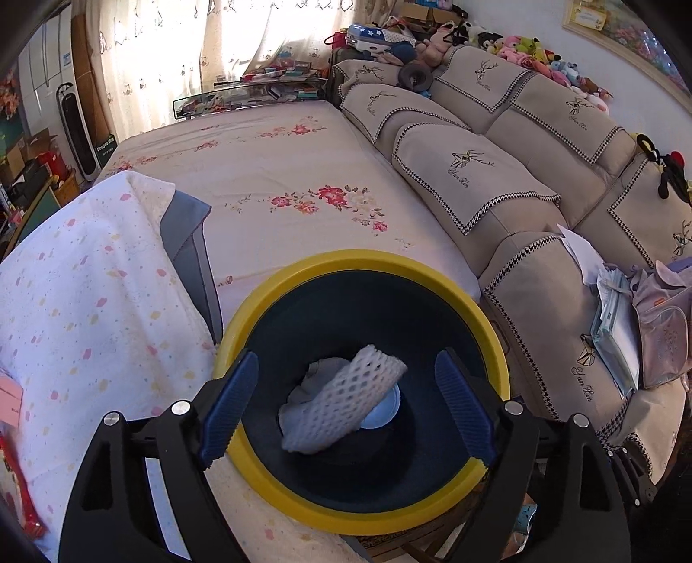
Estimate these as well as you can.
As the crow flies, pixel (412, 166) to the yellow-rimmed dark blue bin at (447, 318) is 0.986 metres.
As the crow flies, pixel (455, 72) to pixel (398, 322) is 1.915 metres.
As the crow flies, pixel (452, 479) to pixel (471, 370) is 0.106 metres.
